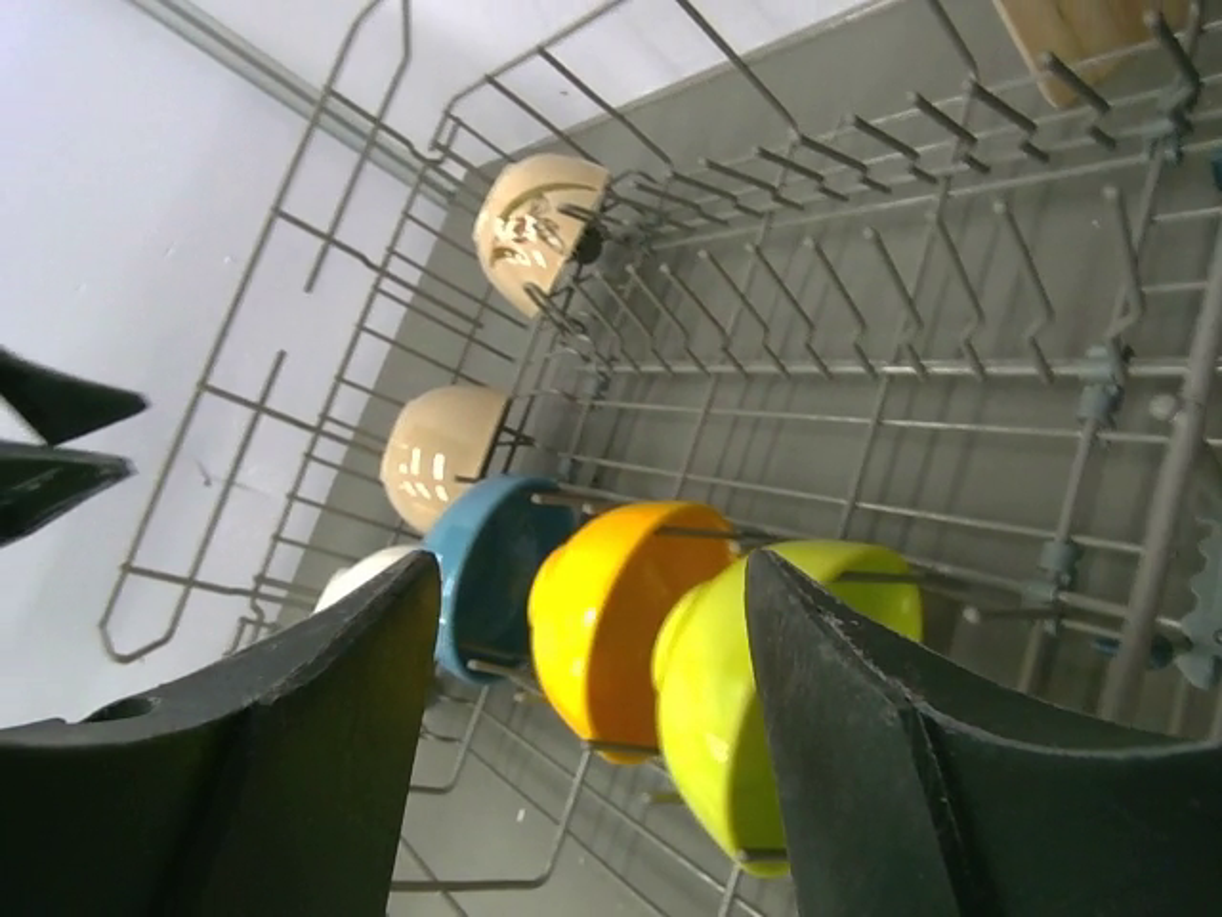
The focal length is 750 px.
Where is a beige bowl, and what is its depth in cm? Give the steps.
Pixel: (443, 434)
Edge pixels: (408, 522), (462, 386)
Span in the image = √((462 - 408)² + (522 - 386)²) = 146 px
True span ≈ 9.8 cm
Distance = focal length × true span / span in the image = 750 × 9.8 / 146 = 50.3 cm
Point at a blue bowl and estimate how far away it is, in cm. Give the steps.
Pixel: (478, 612)
Edge pixels: (449, 670), (522, 475)
Span in the image = √((522 - 449)² + (670 - 475)²) = 208 px
True span ≈ 11.0 cm
Distance = focal length × true span / span in the image = 750 × 11.0 / 208 = 39.7 cm
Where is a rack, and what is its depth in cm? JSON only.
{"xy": [927, 268], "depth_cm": 38.1}
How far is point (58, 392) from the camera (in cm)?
52.6
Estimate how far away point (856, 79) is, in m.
0.47
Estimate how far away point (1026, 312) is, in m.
0.33
